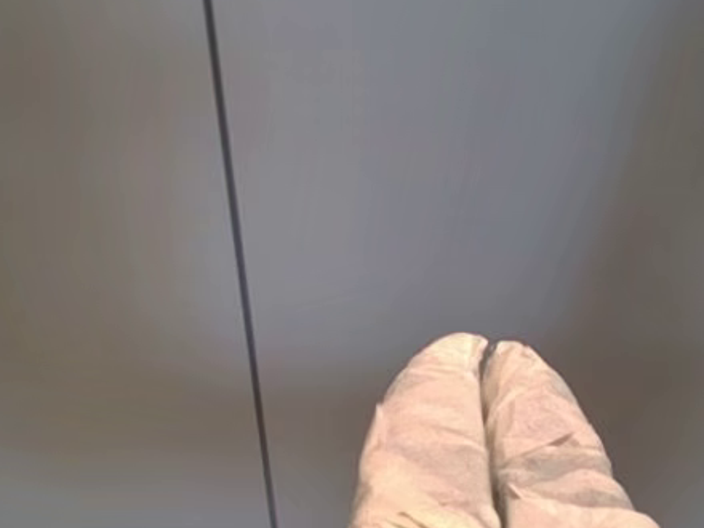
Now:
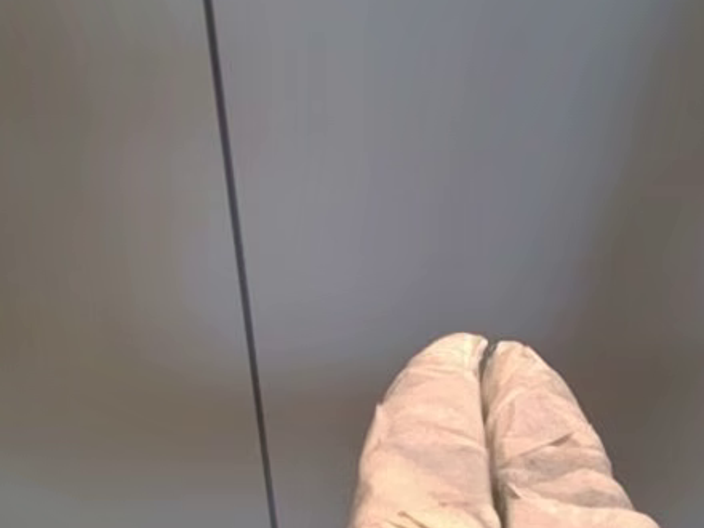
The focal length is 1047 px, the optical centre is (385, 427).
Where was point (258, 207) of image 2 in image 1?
[257, 208]
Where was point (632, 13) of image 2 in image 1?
[632, 15]
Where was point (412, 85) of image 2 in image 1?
[411, 87]
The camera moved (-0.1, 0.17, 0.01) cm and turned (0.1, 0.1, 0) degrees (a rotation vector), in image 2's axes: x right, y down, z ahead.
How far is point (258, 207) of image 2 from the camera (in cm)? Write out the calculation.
Match in image 1: (257, 208)
Lens distortion: small
With the camera's turn undone = (257, 208) rotated by (-0.1, -0.1, 0) degrees = (255, 210)
Parallax in x = 255 - 258 = -3 px, too small to triangulate
Estimated depth ~ 60.7 cm
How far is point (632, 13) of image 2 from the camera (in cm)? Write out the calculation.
Match in image 1: (632, 15)
Lens distortion: small
With the camera's turn undone = (632, 15) rotated by (-0.1, -0.1, 0) degrees = (630, 17)
Parallax in y = 17 - 13 = 4 px, too small to triangulate
Estimated depth ~ 53.8 cm
